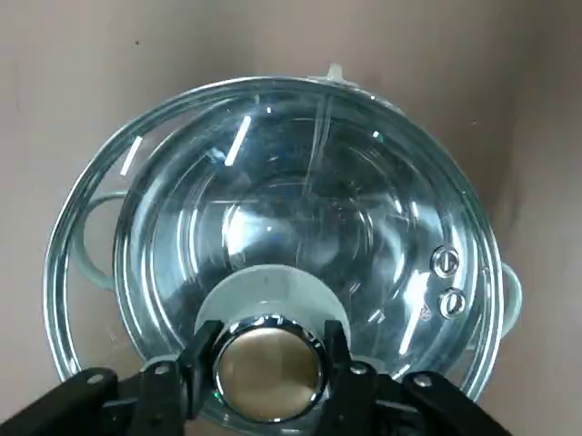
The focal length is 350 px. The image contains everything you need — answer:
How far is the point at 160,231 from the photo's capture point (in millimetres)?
253

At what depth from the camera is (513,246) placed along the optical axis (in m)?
0.36

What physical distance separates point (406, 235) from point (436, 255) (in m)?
0.03

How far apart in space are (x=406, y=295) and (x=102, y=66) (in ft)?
1.10

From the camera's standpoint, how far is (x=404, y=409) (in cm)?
9.6

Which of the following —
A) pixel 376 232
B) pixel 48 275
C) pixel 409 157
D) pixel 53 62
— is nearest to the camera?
pixel 48 275

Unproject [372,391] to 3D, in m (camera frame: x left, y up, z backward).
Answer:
(-0.022, -0.046, -0.096)

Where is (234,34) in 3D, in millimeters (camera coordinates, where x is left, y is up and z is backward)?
(54, 173, -322)

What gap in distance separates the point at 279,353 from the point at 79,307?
0.33 m

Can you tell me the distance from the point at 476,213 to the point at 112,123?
32.3 centimetres

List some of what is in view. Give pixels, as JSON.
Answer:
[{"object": "glass lid", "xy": [274, 209]}]

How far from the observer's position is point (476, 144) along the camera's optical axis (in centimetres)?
34.0

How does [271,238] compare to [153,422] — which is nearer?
[153,422]

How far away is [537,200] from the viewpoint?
0.35 metres

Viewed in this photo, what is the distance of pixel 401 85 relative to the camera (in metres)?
0.33

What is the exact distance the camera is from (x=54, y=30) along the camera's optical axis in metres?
0.32

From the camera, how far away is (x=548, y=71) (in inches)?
12.91

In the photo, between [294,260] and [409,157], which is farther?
[294,260]
